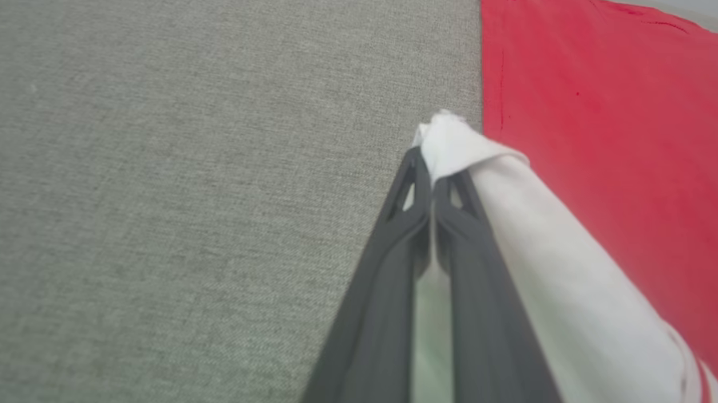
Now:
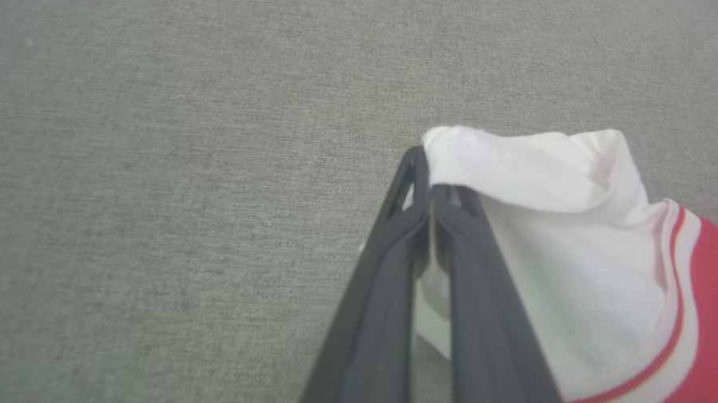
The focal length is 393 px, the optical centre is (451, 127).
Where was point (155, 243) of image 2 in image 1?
[140, 394]
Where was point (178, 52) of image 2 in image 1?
[203, 112]
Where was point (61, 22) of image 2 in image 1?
[74, 65]
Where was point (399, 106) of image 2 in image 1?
hidden
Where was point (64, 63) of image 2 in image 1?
[66, 118]
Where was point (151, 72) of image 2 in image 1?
[167, 137]
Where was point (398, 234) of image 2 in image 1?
on the gripper
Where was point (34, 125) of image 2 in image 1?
[16, 201]
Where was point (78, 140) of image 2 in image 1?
[65, 227]
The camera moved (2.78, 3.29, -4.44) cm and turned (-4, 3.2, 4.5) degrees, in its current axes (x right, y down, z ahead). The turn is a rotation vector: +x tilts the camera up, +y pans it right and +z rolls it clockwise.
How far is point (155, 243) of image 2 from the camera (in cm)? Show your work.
Match in image 1: (140, 394)
Lens distortion: too large to triangulate
Estimated depth ≈ 15.8 cm
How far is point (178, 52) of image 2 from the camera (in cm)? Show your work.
Match in image 1: (203, 112)
Lens distortion: small
Corrected for the turn = (203, 112) rotated by (4, -3.2, -4.5) degrees = (169, 105)
Shift in y = 105 − 52 = 53 px
Pixels from centre = 105 − 127 = -22 px
Depth = (focal length × move down − pixels from centre × move ahead) ÷ shift = (393 × 3.29 − (-22) × (-4.44)) ÷ 53 = (1292.97 − 97.68) ÷ 53 = 1195.29 ÷ 53 = 22.6 cm
